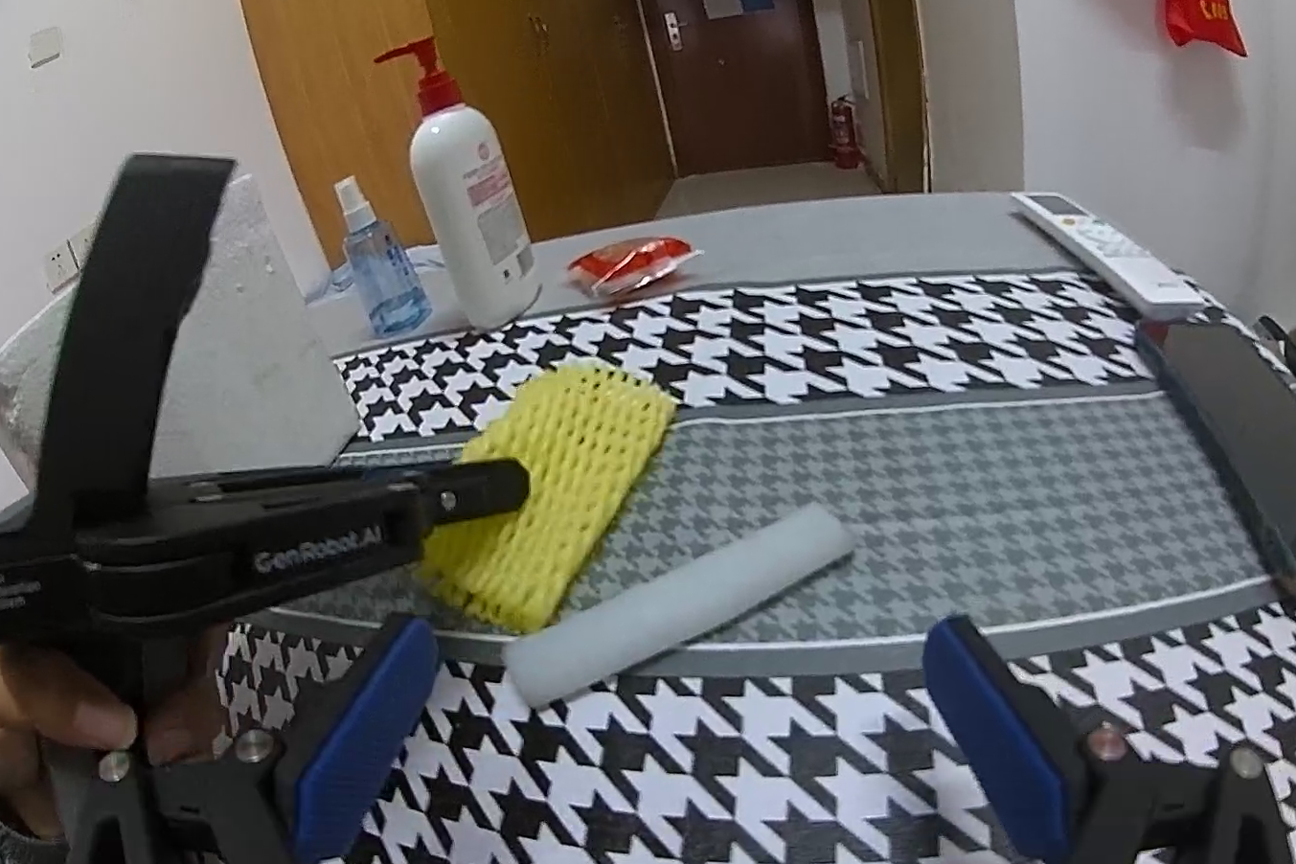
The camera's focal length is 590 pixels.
the white foam stick physical width (cm): 2
the remote near <1132, 271>–the white foam stick near <701, 595> distance (cm): 30
the white foam stick range from camera (cm): 16
